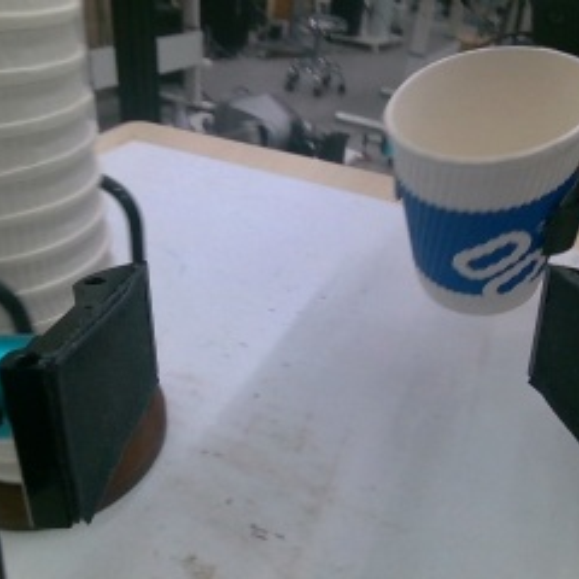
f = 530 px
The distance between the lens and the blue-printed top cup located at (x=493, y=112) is 212 mm.
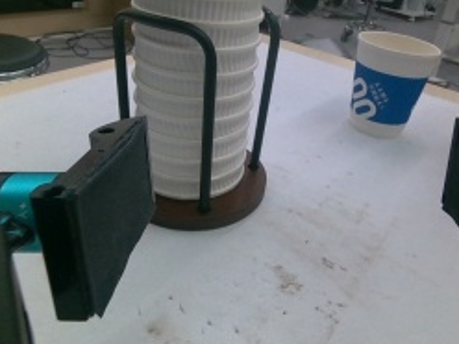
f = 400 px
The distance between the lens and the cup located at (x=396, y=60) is 360 mm.
